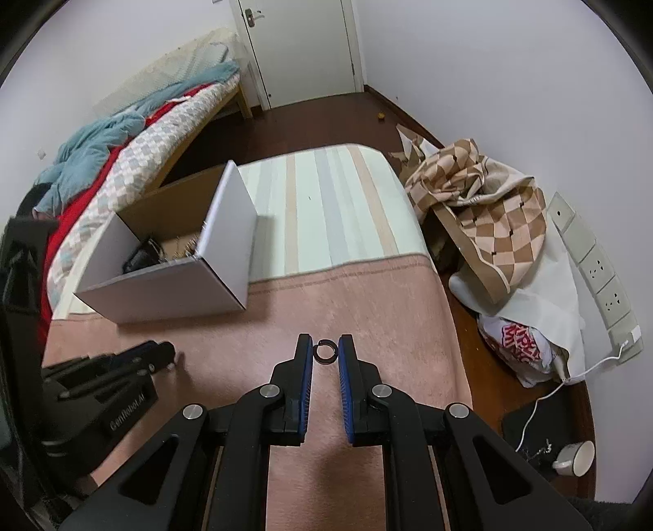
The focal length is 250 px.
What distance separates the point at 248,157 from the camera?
1.298 metres

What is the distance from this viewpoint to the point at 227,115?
1835 millimetres

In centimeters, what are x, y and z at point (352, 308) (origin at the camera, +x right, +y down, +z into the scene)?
(2.0, 2.3, 18.2)

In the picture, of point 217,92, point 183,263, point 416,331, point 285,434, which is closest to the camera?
point 285,434

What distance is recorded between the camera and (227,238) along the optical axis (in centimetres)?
17.8

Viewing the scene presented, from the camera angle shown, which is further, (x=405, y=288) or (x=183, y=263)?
(x=405, y=288)

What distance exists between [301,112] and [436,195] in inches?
64.35

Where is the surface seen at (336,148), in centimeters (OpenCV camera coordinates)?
(1.5, -17.3, 30.7)

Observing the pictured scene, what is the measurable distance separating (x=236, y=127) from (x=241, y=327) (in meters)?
2.102

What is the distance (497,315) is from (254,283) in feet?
1.705

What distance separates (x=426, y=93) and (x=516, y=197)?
2.728 ft

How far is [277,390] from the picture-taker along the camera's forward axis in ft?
0.244

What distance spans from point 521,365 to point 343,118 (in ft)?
5.421

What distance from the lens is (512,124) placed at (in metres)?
0.471

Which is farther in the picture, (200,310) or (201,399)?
(200,310)

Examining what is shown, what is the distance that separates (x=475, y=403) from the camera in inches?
18.42

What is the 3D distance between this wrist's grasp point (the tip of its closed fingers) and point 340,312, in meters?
0.054

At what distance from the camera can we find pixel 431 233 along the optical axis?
0.593 m

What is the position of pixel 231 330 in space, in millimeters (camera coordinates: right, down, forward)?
(-74, 42, 187)

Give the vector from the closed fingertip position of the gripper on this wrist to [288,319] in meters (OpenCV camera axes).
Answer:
(-0.028, -0.005, 0.056)

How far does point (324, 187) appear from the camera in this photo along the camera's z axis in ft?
0.869

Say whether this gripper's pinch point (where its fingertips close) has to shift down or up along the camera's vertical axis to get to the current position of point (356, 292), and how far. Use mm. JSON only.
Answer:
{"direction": "up", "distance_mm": 25}

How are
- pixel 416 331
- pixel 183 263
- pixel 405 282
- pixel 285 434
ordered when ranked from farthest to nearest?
pixel 405 282, pixel 416 331, pixel 183 263, pixel 285 434

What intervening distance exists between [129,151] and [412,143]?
91.4cm

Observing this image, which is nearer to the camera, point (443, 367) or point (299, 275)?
point (443, 367)

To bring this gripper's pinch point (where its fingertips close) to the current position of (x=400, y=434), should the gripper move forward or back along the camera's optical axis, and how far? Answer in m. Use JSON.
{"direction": "back", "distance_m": 0.074}

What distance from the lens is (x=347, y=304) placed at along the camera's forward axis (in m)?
0.184
